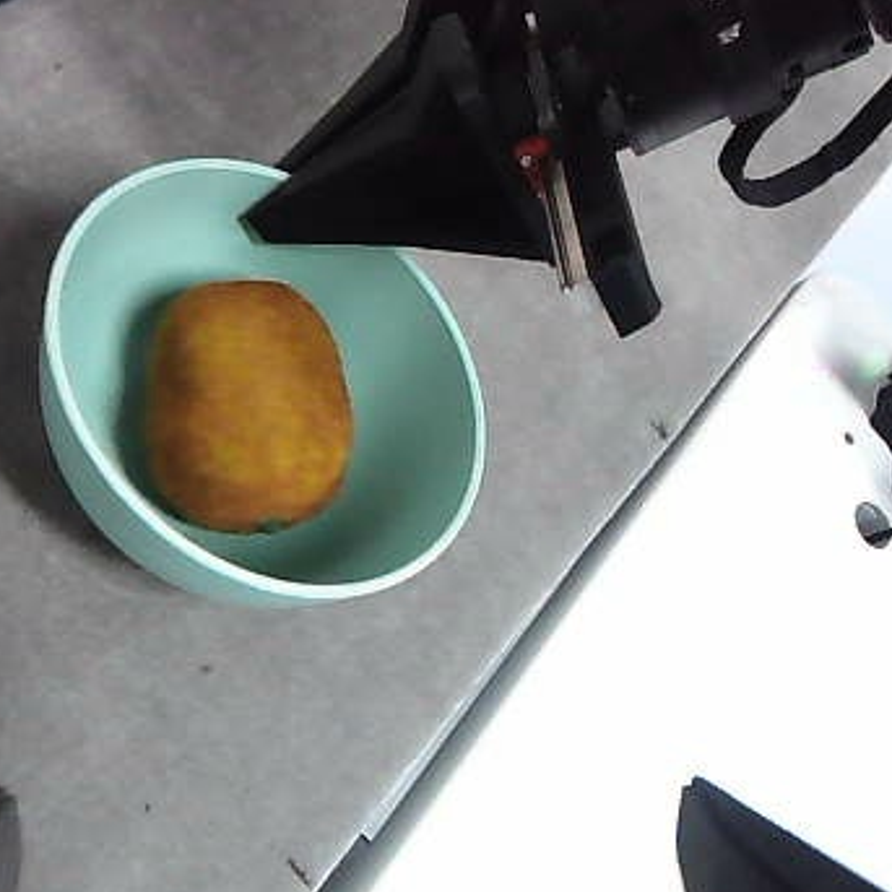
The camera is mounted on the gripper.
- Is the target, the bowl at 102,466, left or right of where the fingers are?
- left
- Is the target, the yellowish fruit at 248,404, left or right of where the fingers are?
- left
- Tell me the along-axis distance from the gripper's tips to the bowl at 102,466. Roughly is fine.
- 15 centimetres
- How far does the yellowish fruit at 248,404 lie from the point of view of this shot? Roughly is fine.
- 31 centimetres
